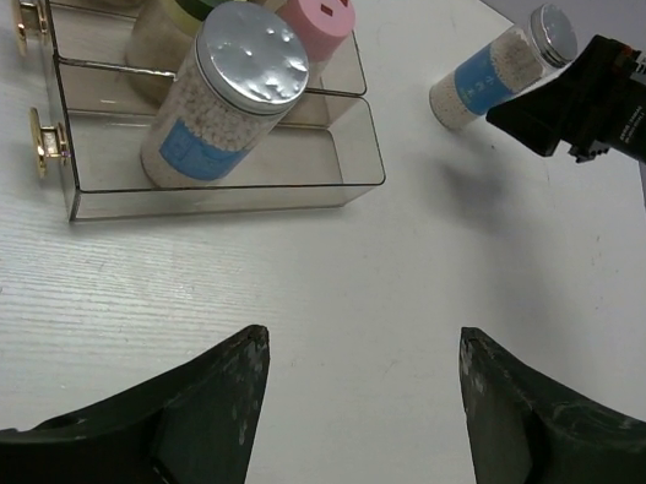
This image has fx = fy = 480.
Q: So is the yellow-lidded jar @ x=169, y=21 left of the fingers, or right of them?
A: left
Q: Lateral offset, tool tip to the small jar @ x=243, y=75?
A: 0.06 metres left
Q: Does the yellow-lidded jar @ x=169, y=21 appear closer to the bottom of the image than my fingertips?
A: no
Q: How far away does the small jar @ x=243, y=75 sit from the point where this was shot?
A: approximately 0.24 metres
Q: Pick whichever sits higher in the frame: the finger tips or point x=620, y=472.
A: the finger tips
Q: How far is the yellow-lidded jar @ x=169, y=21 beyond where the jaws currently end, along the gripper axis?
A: approximately 0.23 metres
